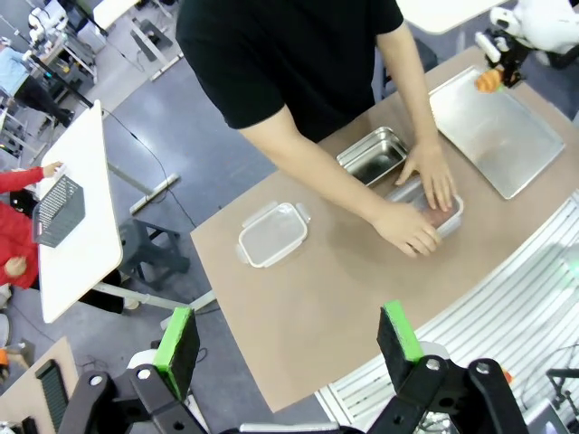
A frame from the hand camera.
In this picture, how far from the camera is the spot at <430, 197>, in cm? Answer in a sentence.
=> The range from the camera to the spot at <430, 197> is 72.5 cm.
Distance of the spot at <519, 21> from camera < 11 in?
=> no
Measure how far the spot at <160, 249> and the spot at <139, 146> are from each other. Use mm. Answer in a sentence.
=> As the crow flies, the spot at <160, 249> to the spot at <139, 146> is 1328 mm.
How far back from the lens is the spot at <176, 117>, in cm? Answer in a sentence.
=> Measured from the camera, the spot at <176, 117> is 266.6 cm away.
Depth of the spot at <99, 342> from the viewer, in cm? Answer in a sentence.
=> Relative to the camera, the spot at <99, 342> sits at a depth of 210.9 cm.
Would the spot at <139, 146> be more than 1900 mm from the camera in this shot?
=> yes
